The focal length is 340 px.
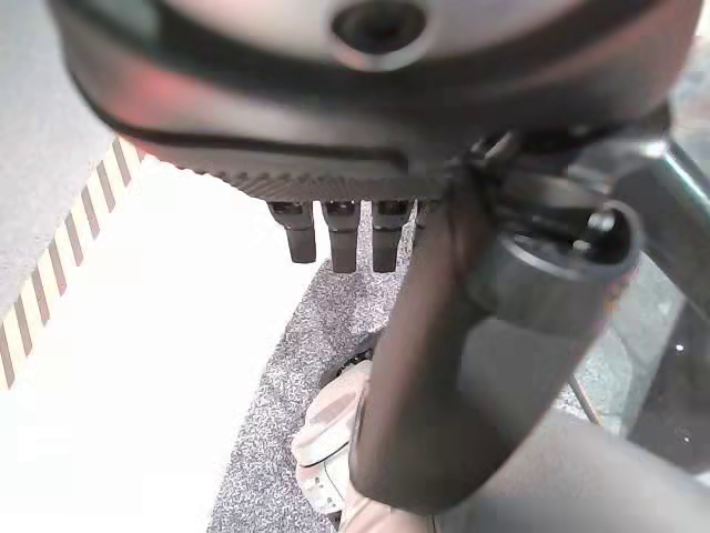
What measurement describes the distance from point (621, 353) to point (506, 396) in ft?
2.224

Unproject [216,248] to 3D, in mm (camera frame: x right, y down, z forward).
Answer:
(-278, -58, 602)

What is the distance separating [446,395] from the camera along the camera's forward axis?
0.215 feet

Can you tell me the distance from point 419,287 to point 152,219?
68.3 centimetres

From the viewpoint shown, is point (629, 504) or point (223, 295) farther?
point (223, 295)

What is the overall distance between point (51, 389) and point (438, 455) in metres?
0.734

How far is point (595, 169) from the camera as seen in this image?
0.051 meters

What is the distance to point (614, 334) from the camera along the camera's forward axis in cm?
59.2

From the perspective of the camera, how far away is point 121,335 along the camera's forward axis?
1.865 feet

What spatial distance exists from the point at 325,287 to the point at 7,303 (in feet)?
1.827

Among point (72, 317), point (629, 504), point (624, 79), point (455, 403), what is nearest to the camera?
point (624, 79)

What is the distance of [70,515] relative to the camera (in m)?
0.517

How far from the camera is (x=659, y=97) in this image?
1.83 inches

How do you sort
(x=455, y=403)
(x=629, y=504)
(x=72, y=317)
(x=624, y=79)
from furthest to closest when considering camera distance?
(x=72, y=317)
(x=629, y=504)
(x=455, y=403)
(x=624, y=79)

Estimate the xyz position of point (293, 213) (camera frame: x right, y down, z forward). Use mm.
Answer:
(-31, -26, 131)

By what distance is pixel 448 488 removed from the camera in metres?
0.120

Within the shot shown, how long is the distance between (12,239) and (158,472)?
1.618ft

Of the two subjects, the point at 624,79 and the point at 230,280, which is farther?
the point at 230,280

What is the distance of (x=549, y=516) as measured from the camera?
0.107 m

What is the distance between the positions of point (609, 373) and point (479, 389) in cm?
66.5

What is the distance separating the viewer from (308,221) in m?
0.144

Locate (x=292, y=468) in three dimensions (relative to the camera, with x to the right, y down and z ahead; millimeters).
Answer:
(-126, 299, 535)

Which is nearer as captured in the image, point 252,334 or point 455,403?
point 455,403
